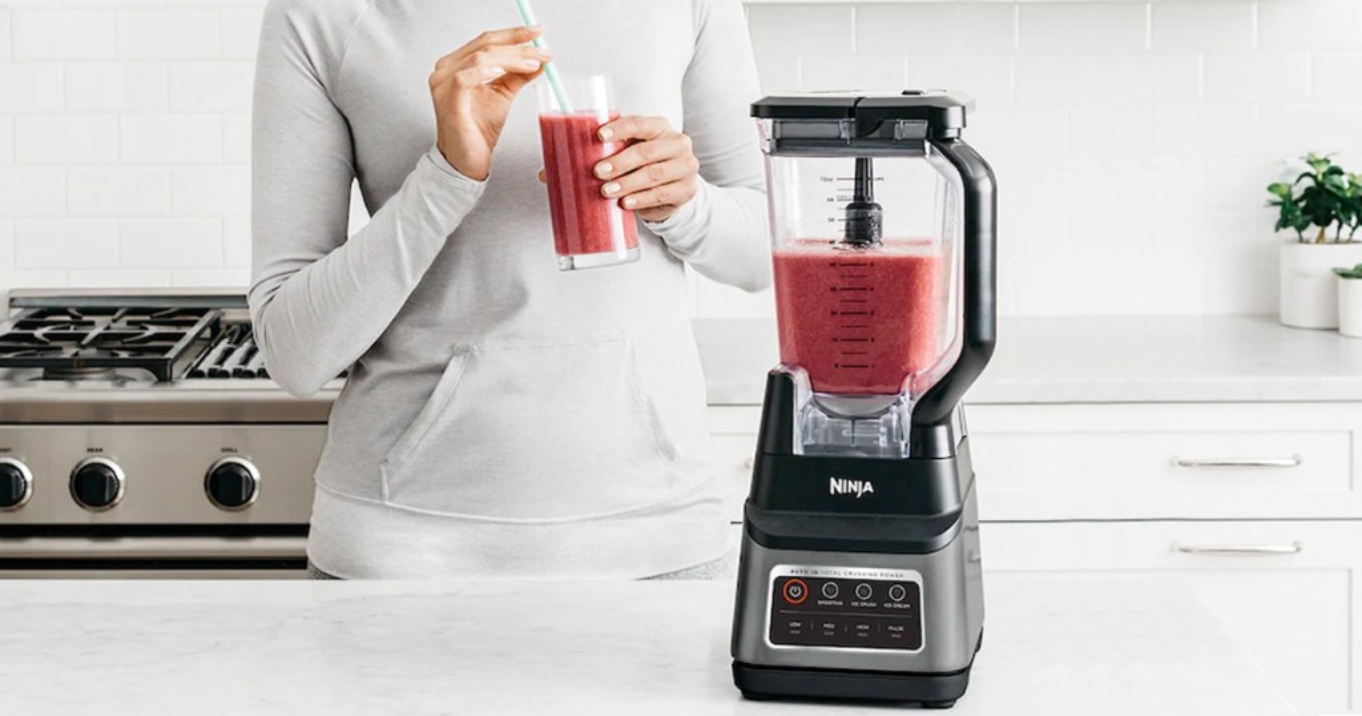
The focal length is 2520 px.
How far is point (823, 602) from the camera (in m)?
1.80
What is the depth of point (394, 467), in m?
2.27
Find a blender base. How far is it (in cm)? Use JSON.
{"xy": [847, 686], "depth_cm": 179.0}
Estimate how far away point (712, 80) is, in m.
2.38
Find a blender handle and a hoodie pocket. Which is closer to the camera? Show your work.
Blender handle: pixel (972, 288), depth ≈ 173.6 cm
Hoodie pocket: pixel (534, 435), depth ≈ 226.1 cm
Comparison: 173.6 < 226.1
Answer: blender handle
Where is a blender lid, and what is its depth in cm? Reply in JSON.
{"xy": [861, 117], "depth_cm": 178.7}
